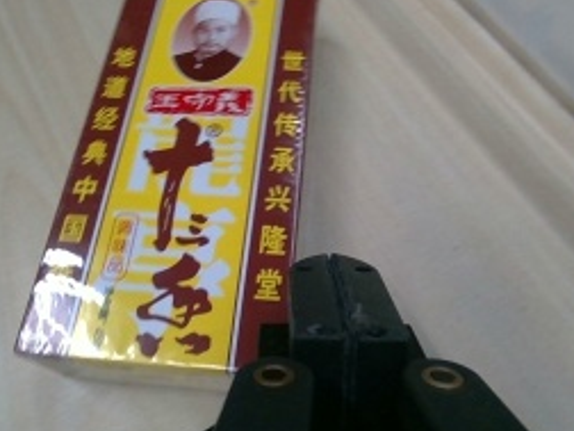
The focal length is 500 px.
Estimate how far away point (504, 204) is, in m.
0.139
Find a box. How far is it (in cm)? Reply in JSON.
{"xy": [160, 286], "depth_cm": 11.5}
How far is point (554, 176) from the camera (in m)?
0.142
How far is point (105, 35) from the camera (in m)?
0.177
